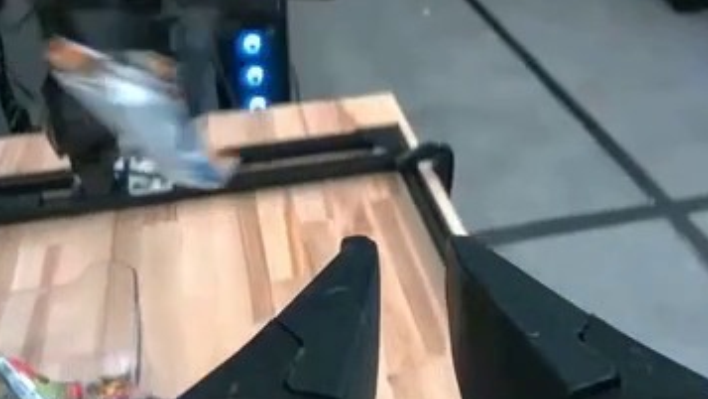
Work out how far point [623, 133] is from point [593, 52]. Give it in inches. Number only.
26.2
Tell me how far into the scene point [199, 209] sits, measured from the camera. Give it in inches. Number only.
30.4
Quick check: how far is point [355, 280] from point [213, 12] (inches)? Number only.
8.4
